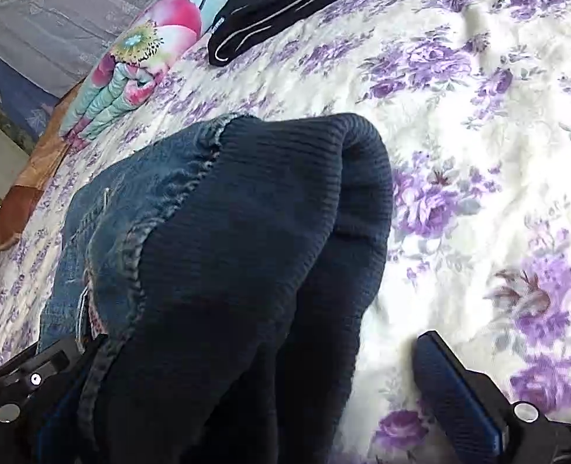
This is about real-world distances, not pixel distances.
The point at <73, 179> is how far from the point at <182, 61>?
about 29.1 centimetres
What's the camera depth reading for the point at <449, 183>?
about 12.6 centimetres
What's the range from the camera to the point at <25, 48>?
about 87.8 centimetres
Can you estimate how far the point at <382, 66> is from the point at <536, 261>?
about 14.8 centimetres
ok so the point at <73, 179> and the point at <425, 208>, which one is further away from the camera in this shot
the point at <73, 179>
